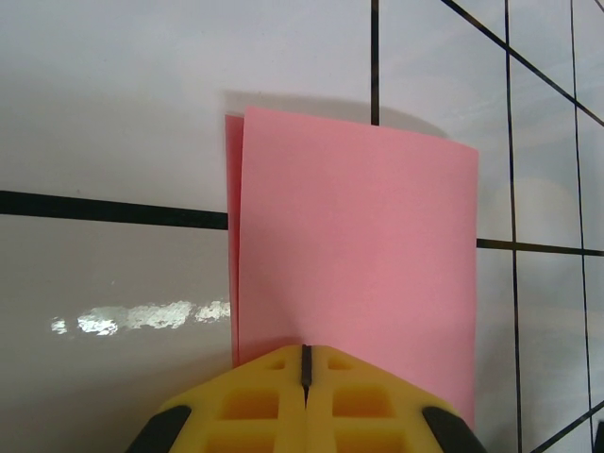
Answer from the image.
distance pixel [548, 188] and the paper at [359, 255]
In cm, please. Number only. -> 16.6
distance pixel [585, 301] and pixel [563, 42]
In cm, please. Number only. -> 16.8
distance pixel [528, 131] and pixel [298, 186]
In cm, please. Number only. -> 16.4
